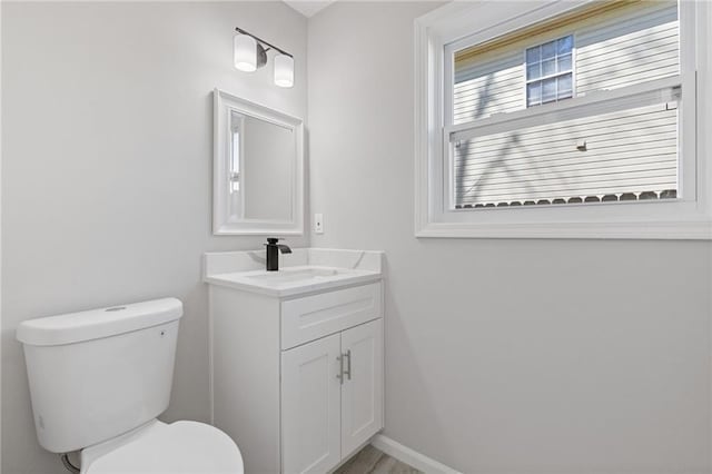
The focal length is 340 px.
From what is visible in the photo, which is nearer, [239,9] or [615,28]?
[615,28]

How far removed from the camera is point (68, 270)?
1.16 m

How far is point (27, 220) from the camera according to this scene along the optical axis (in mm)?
1078

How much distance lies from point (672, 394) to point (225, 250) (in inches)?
68.1

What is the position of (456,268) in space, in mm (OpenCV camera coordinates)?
(432, 136, 1460)

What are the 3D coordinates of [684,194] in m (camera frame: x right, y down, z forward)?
(1.03, -0.13, 1.07)

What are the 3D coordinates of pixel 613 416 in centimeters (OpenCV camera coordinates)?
(86, 60, 113)

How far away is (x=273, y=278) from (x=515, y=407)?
1.13 metres

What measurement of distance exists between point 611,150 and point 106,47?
1.87 m

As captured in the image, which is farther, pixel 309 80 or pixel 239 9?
pixel 309 80

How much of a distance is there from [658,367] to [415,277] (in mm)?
873

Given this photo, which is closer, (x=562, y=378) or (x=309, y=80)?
(x=562, y=378)

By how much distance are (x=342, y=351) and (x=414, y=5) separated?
1602mm

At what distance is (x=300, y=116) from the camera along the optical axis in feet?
6.43

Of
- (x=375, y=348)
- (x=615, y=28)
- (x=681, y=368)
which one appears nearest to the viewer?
(x=681, y=368)

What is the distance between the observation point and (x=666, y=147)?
1119 millimetres

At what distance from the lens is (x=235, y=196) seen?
164 cm

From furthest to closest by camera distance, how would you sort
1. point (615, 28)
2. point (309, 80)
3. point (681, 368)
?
point (309, 80) → point (615, 28) → point (681, 368)

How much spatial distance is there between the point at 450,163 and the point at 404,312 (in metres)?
0.74

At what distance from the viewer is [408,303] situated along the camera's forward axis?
161 centimetres

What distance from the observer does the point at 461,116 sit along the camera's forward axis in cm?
158

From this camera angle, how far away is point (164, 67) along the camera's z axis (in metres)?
1.40

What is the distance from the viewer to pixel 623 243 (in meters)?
1.10
